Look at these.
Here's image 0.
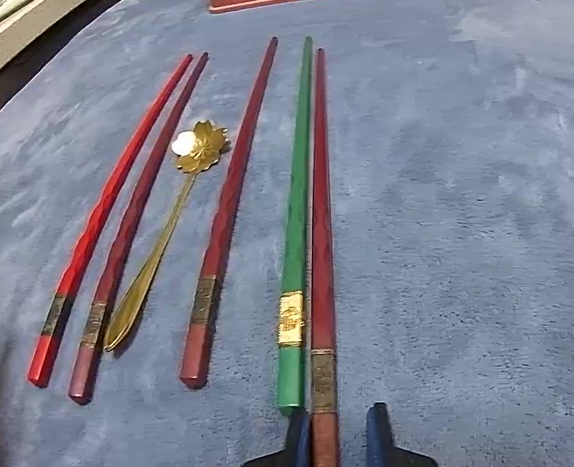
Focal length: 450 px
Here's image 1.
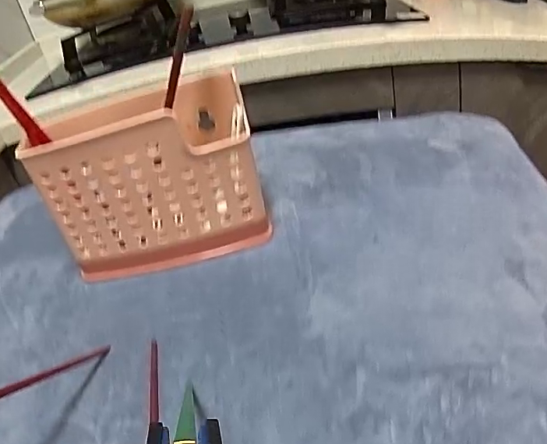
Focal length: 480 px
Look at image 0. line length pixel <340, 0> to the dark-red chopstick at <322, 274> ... 11 inches
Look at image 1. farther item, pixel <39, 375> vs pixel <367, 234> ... pixel <367, 234>
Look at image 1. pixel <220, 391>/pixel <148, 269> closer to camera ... pixel <220, 391>
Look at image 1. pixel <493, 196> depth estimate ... 17 inches
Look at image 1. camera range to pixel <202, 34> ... 35 inches
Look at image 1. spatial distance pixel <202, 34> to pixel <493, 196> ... 26 inches
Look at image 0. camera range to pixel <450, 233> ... 6 inches
